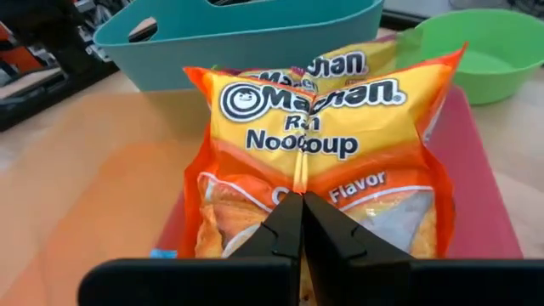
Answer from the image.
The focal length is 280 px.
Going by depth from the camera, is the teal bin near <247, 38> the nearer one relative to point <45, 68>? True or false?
True
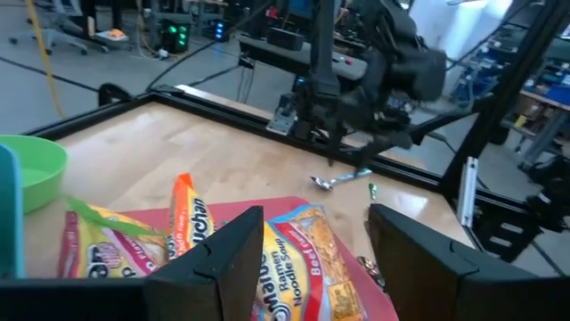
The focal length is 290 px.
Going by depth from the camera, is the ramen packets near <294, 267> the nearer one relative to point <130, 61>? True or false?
True
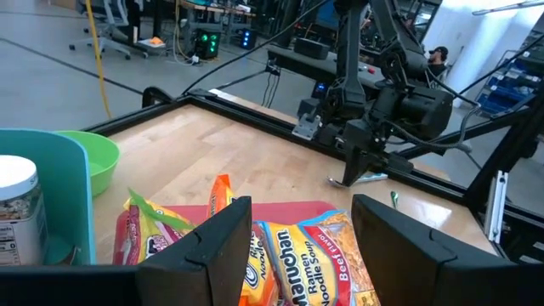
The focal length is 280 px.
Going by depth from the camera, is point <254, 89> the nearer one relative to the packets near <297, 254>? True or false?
False
